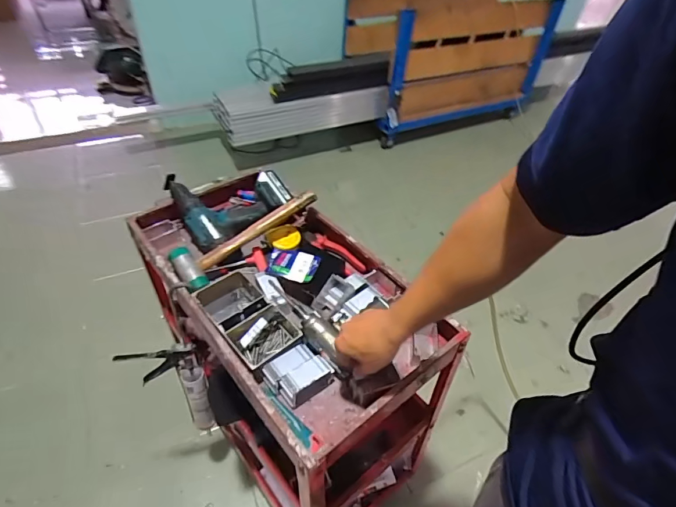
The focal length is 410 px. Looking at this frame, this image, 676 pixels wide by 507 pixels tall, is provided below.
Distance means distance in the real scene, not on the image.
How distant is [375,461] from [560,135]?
75.6 cm

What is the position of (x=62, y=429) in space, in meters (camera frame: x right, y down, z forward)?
(-0.799, 0.510, 1.189)

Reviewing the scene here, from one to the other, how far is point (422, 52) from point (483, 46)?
0.447m

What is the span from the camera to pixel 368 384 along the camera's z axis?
0.659 meters

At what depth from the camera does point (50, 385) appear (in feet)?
4.109

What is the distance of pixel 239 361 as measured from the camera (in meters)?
0.632

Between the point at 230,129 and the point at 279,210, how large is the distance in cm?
132.9

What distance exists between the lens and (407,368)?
0.720 meters

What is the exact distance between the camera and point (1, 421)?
1.136 m

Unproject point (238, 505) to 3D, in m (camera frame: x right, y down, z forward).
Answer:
(-0.269, 0.677, 1.103)

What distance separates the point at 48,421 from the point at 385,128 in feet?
6.664

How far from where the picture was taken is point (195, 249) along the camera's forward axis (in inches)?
35.80

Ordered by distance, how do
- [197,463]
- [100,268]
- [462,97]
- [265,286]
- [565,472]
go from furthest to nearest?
[462,97] > [100,268] > [197,463] > [265,286] > [565,472]

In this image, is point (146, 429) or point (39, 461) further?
point (146, 429)

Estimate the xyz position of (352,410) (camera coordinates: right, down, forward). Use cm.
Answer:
(2.3, 24.9, 65.1)

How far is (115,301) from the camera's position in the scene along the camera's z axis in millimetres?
1625

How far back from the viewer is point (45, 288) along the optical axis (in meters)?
1.560

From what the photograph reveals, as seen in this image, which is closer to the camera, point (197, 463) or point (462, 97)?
point (197, 463)

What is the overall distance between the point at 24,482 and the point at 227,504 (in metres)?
0.524

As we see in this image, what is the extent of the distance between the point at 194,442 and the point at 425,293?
103.3 cm

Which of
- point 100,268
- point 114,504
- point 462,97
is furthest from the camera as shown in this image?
point 462,97

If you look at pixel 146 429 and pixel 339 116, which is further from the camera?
pixel 339 116

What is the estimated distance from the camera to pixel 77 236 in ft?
5.572
